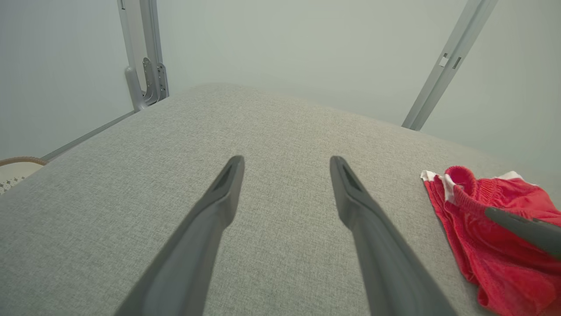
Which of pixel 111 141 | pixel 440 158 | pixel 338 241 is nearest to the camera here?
pixel 338 241

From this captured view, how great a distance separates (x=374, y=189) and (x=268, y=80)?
0.58 m

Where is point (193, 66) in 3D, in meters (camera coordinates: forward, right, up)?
(0.750, -0.308, 0.302)

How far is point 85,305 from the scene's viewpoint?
134 millimetres

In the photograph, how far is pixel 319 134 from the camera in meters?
0.33

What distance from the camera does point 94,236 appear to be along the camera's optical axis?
16.6 cm

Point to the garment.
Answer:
(482,228)

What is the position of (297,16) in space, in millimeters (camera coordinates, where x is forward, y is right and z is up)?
(609, 47, 388)

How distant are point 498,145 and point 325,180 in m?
0.80

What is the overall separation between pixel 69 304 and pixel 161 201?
0.301 ft

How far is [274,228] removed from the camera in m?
0.20

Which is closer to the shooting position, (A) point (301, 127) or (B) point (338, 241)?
(B) point (338, 241)

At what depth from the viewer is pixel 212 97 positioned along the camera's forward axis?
1.239 feet

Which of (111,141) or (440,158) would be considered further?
(440,158)

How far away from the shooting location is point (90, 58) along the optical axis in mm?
535

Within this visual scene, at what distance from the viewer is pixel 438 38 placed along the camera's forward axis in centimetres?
56.8

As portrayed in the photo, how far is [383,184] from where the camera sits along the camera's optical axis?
0.26 m

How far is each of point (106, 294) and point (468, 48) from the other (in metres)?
0.84
